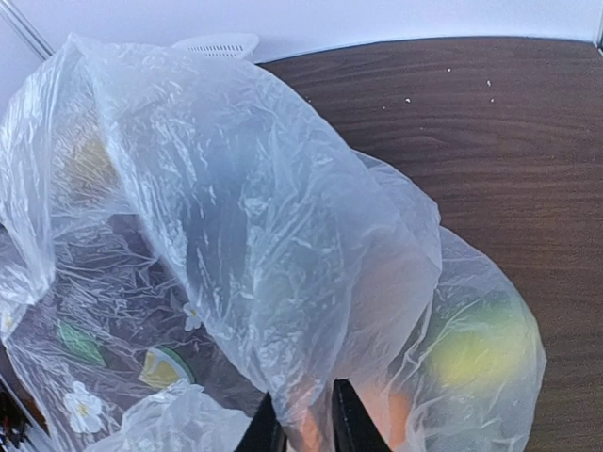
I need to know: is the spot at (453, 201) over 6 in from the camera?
Yes
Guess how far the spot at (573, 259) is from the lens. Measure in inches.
8.2 in
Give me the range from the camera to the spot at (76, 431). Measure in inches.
6.0 in
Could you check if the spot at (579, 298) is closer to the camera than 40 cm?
Yes
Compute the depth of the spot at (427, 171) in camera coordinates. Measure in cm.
30.4 cm
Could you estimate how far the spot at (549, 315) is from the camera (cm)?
19.7 cm
